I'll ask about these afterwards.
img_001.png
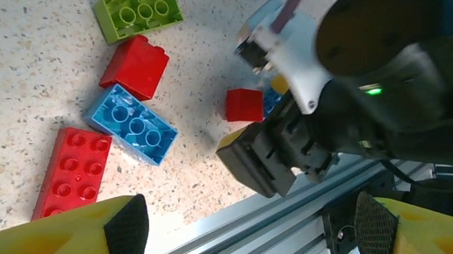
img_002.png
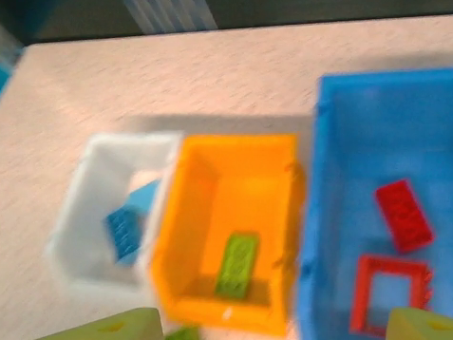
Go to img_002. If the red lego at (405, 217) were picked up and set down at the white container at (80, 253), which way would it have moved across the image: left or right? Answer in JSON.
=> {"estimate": "left"}
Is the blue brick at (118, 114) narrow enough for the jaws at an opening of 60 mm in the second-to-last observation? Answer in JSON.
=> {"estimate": true}
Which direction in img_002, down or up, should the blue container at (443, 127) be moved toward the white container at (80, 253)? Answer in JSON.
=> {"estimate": "down"}
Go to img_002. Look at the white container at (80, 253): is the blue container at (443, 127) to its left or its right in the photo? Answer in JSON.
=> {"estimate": "right"}
